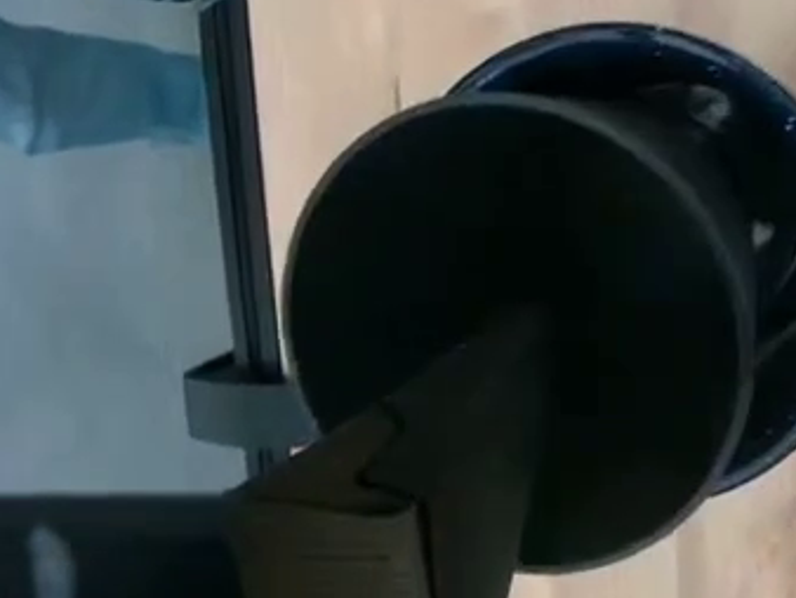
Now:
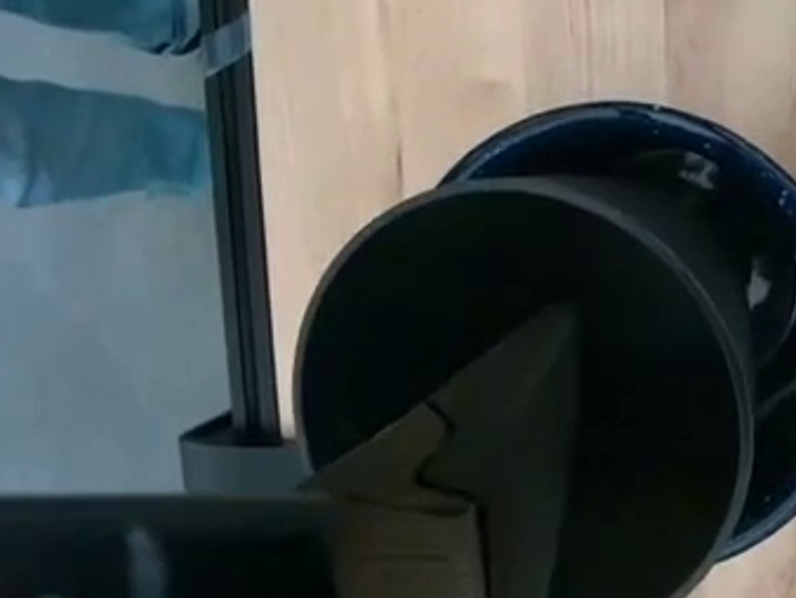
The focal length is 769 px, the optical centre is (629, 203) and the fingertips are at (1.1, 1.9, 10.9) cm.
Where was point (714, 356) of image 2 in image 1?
[716, 293]
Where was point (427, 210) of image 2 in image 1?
[419, 124]
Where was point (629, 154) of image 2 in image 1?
[632, 87]
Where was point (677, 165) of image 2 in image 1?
[684, 103]
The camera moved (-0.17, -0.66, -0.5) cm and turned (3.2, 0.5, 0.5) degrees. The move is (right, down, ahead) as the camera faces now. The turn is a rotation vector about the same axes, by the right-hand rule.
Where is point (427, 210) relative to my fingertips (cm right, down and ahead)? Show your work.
Match in image 1: (419, 124)
Lens distortion: small
Corrected for the turn = (419, 124) rotated by (-3.2, -0.5, -0.5) degrees = (412, 169)
Disparity in y = 169 - 210 = -41 px
Pixels from centre = 169 - 203 = -34 px
Depth = (focal length * move down - pixels from centre * move ahead) / disparity = (769 * (-0.66) - (-34) * (-0.5)) / (-41) = (-507.54 - 17) / (-41) = -524.54 / (-41) = 12.8 cm
Right of the camera = (x - centre x) * depth / focal length = (427 - 629) * 12.8 / 769 = -3.4 cm
Down from the camera = (y - centre y) * depth / focal length = (210 - 203) * 12.8 / 769 = 0.1 cm
From the fingertips = (right, down, depth) - fingertips = (-3.4, 0.1, 12.8) - (1.1, 1.9, 10.9) = (-4.5, -1.8, 1.9) cm
Would the fingertips close on that exact spot? no
